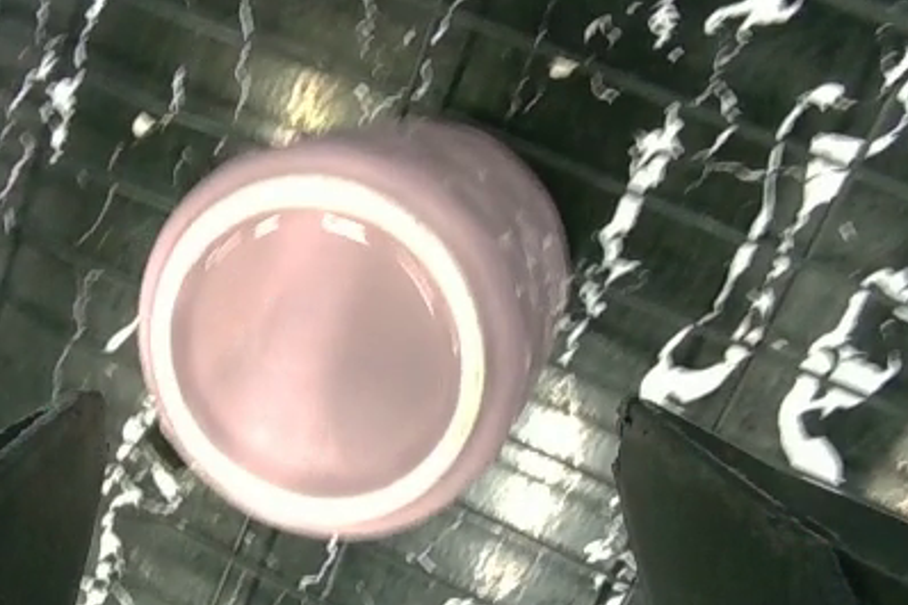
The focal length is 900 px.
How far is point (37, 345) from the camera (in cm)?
32.2
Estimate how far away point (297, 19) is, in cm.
27.5
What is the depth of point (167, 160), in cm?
29.5
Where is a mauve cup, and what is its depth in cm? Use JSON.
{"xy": [352, 295], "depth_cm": 17.3}
